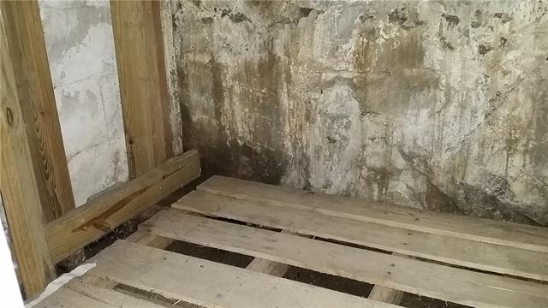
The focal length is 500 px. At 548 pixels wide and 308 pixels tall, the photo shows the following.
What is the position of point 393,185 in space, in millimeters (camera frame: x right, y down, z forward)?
(491, 128, 2057)

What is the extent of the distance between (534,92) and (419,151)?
45 cm

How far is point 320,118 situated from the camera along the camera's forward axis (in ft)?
6.89

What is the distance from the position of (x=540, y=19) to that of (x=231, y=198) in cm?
134

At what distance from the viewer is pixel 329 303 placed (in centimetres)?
146

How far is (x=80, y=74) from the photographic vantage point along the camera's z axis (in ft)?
6.04

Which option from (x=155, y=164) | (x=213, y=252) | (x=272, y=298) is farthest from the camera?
(x=155, y=164)

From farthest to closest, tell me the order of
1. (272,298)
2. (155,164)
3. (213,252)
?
(155,164) → (213,252) → (272,298)

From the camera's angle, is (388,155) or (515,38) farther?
(388,155)

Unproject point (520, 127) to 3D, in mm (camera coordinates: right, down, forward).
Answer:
(881, -93, 1791)

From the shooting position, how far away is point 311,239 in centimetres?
182

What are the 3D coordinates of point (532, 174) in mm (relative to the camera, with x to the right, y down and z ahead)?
(942, 77, 1826)

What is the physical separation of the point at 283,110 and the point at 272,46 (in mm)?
275

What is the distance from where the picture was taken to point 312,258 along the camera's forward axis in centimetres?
170

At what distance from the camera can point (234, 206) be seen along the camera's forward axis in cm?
208

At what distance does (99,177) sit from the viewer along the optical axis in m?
2.01

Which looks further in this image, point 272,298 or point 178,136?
point 178,136

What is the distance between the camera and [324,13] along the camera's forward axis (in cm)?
195

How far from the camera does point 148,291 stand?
159 centimetres

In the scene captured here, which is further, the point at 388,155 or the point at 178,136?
the point at 178,136

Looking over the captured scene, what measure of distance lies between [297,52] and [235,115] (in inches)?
16.5

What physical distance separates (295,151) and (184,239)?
2.09ft

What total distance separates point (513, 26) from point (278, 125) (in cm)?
98
